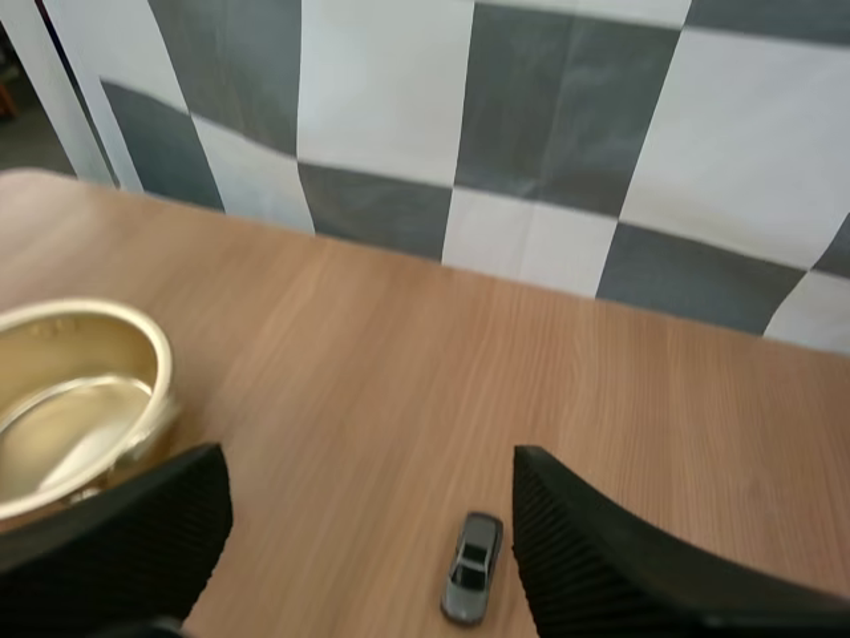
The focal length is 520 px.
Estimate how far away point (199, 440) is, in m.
0.379
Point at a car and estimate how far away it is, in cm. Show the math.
Position in the image: (465, 597)
Edges: (451, 563), (493, 573)
Size in the image = sqrt((493 - 451)^2 + (573 - 563)^2) = 43 px
Real size: about 2.5 cm
Depth = focal length * real size / size in the image = 520 * 2.5 / 43 = 30.2 cm
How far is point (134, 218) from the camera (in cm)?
56.1
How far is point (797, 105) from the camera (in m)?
0.362
